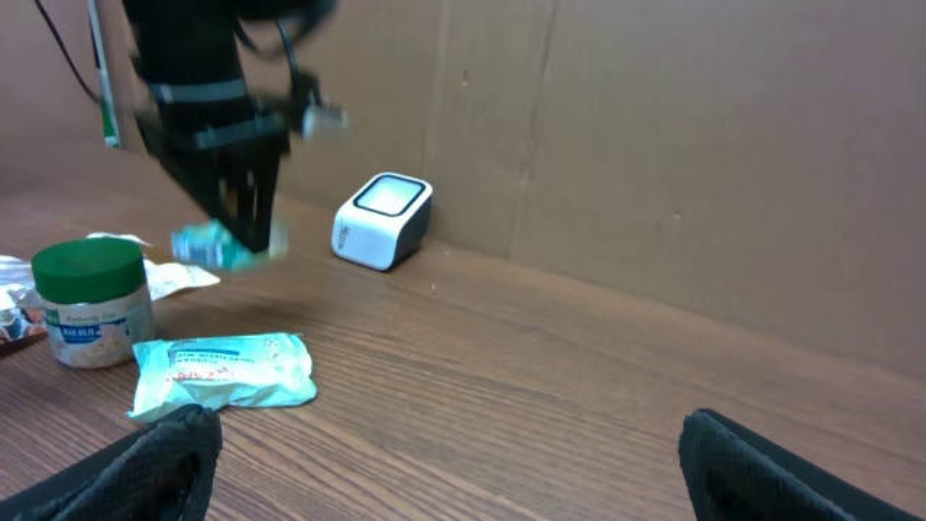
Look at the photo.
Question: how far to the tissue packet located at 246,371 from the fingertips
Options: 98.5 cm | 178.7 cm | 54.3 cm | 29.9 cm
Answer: 29.9 cm

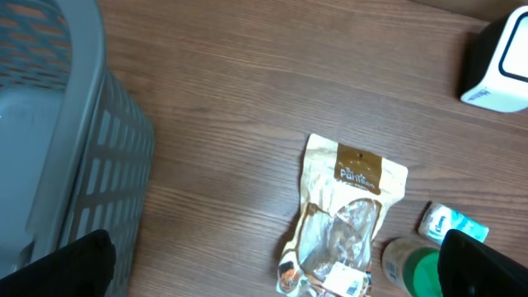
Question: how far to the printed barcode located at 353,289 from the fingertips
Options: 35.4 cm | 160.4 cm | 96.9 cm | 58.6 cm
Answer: 35.4 cm

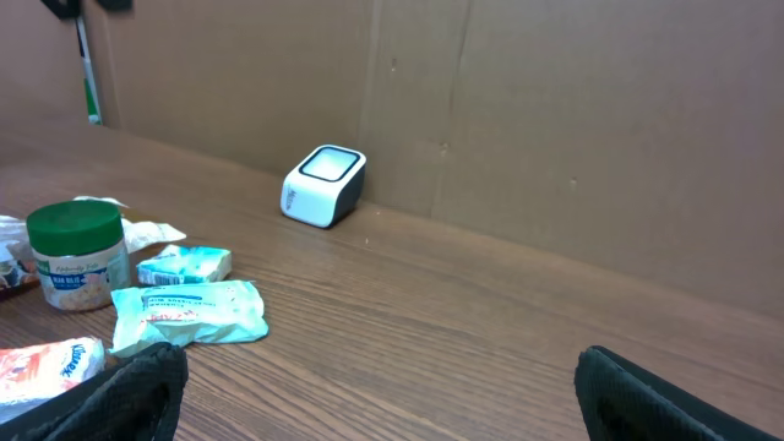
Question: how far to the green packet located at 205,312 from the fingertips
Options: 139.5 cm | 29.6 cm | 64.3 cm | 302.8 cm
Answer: 29.6 cm

